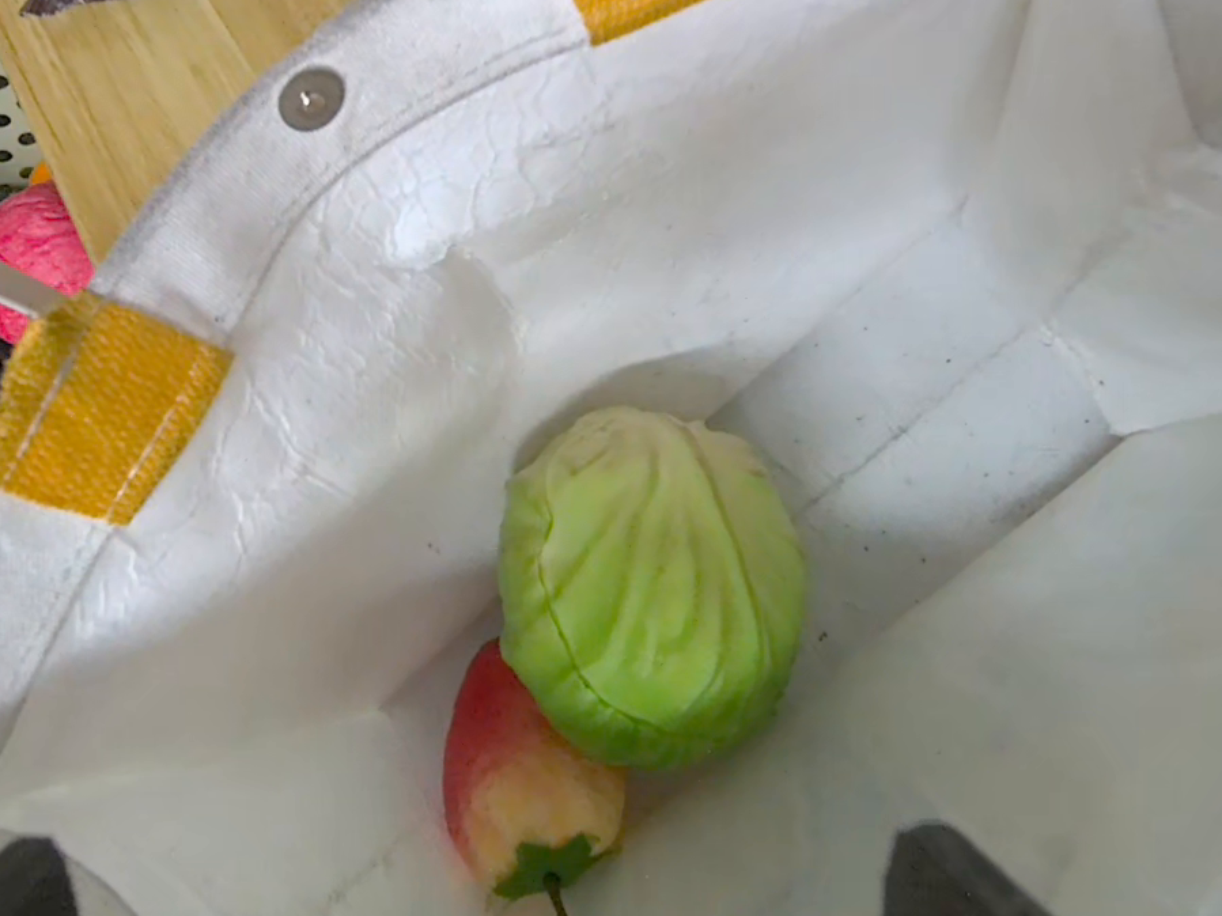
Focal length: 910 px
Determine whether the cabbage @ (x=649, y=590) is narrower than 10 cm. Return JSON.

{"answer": true}

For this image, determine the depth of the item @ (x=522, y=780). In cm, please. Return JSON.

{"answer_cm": 27.7}

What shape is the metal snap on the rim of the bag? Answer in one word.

Round

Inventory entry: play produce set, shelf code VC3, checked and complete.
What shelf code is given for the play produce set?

Shelf code VC3

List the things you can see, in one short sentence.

There is a green cabbage, a red and yellow fruit-like item, a white bag with yellow straps, a wooden surface and part of a pink object.

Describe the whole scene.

The view looks down into an open bag with a shiny white lining and yellow straps. A green cabbage rests inside, partly over a red and yellow fruit-like item with a green leafy top. Outside the bag, at the upper left, are a light wooden surface and part of a pink object, and dark gripper tips show at the bottom corners.

